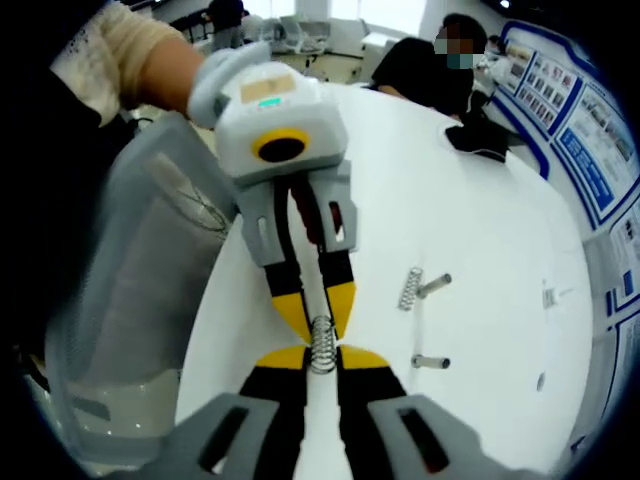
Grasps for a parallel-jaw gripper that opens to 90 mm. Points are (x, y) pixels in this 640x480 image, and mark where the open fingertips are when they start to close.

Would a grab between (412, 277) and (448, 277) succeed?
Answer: Yes

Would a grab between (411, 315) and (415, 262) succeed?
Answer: No

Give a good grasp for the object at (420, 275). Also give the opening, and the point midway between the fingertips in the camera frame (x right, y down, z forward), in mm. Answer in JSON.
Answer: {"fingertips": [[428, 268], [430, 305]], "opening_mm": 43, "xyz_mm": [116, 42, 208]}

